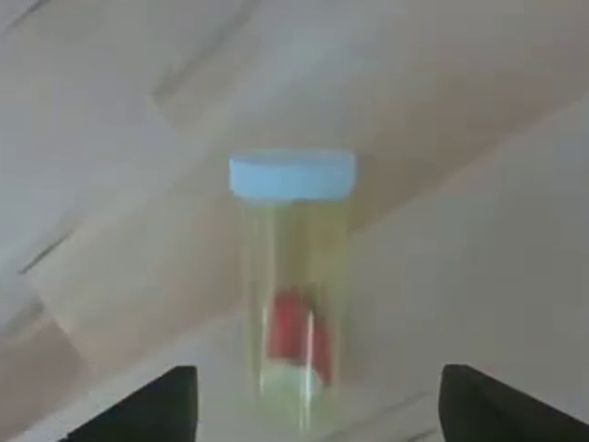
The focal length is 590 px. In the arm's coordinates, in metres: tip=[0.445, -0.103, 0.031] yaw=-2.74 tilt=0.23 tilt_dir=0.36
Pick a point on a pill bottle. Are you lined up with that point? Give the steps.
Pill bottle: at (296, 292)
Going straight down, the gripper lands at: (344, 308)
Gap right in the picture: about -0.012 m
Gap up in the picture: about 0.004 m
Picture right, in the arm's axes = (cos(yaw), sin(yaw)) = (cos(-2.74), sin(-2.74)) = (-0.920, -0.391)
Picture up, in the arm's axes = (-sin(yaw), cos(yaw)) = (0.391, -0.920)
Move = gap right * picture right + gap up * picture up = -0.012 * (-0.920, -0.391) + 0.004 * (0.391, -0.920) = (0.013, 0.001) m
Goal = tip + move = (0.445, -0.103) + (0.013, 0.001) = (0.458, -0.102) m
Length of the move = sqrt(0.013^2 + 0.001^2) = 0.013 m
Lined up (within 0.02 m)? 0.013 < 0.02, so yes
